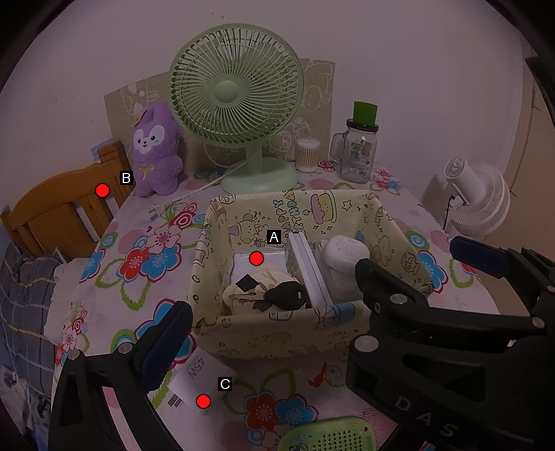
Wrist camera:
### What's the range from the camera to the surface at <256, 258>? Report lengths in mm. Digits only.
285

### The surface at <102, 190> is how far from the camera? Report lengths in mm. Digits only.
484

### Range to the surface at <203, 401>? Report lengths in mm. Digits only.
142

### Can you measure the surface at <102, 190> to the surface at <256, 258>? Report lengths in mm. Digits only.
591

